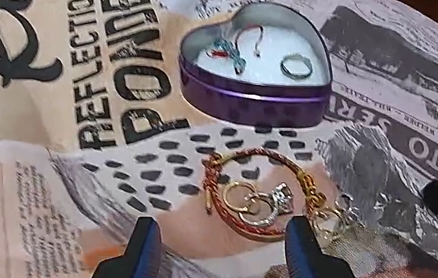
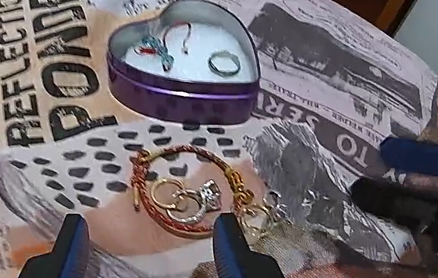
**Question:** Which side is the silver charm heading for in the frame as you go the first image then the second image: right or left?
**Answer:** left

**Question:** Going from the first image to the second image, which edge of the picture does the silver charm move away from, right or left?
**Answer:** right

